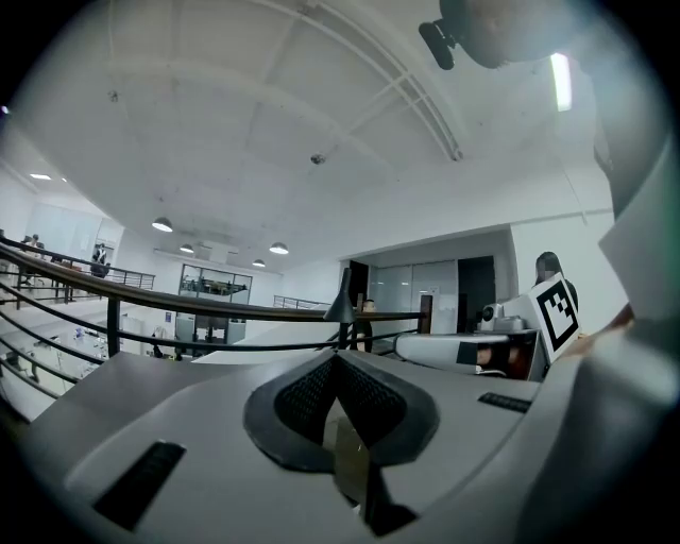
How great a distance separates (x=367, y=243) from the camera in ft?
11.001

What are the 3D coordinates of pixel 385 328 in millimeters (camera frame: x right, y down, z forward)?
(1483, 1813, 4837)

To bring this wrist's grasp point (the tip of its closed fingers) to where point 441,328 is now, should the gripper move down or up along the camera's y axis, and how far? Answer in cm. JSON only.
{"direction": "down", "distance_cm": 141.2}

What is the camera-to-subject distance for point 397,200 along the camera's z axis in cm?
287.2

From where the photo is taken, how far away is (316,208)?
14.535ft

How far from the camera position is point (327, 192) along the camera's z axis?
3747 millimetres

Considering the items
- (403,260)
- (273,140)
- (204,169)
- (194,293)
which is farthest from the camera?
(194,293)

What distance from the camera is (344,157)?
2.657 m

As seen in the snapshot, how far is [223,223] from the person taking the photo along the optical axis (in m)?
5.085

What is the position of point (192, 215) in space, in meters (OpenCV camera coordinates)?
(-5.086, -1.994, 4.271)

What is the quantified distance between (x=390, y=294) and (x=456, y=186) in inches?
142.47

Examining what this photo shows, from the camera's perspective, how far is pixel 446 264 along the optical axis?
12.284 feet

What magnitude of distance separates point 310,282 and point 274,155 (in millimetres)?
3882

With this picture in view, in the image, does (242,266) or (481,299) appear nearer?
(481,299)

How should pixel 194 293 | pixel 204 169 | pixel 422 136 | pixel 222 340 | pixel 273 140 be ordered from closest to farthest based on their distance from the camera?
1. pixel 422 136
2. pixel 273 140
3. pixel 204 169
4. pixel 194 293
5. pixel 222 340

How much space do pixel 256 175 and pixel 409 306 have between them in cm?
527.6

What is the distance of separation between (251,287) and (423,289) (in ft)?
20.953

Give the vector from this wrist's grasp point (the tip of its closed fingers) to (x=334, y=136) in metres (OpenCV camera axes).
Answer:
(-0.078, -2.205, 1.980)

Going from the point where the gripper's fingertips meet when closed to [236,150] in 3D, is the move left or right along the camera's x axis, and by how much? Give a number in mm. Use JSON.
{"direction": "left", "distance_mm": 2028}

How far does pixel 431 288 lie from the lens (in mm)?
3974

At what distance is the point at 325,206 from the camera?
4322 mm

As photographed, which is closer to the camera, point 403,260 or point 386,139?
point 386,139

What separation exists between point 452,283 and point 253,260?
717.4 centimetres

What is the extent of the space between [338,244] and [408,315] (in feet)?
9.121

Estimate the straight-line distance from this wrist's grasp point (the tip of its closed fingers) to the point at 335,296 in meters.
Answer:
4.335

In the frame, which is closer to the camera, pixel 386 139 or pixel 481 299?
pixel 386 139

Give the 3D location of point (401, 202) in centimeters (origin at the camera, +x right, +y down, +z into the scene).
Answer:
(119.7, -133.9, 281.3)
